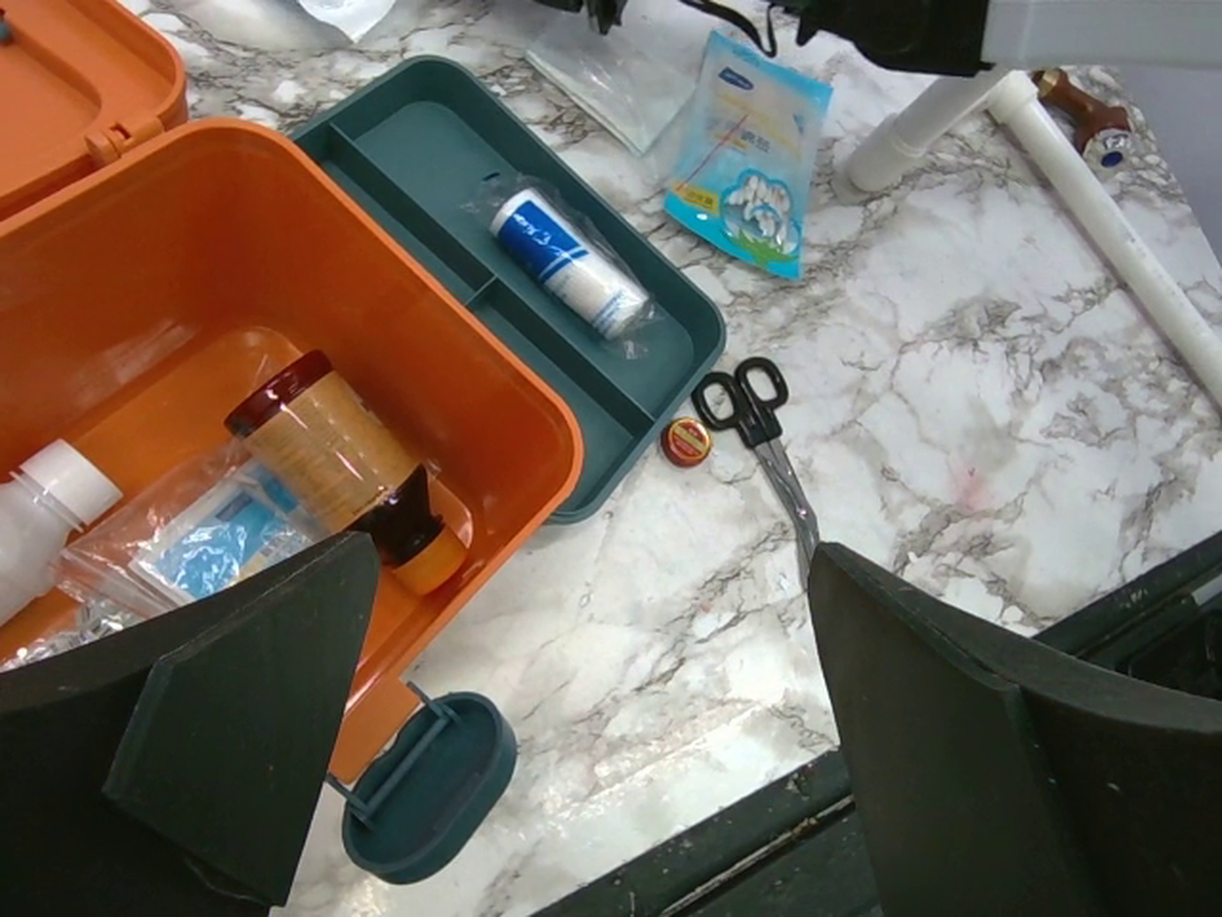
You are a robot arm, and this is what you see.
Operator: Could you tell me the width of the bottle at (x=302, y=425)?
1: 2.1 cm 2: 4.1 cm
Robot: 2
Operator: Please identify which of the tray at (x=413, y=144) and the bottle at (x=302, y=425) is nearest the camera.
1: the bottle 2: the tray
Robot: 1
Operator: Camera-to-small cap at (x=58, y=469) range?
1: 48.3 cm 2: 13.3 cm 3: 25.3 cm 4: 91.9 cm
Robot: 3
Operator: The bottle at (x=302, y=425), length end to end?
1: 9.9 cm 2: 20.8 cm
Robot: 1
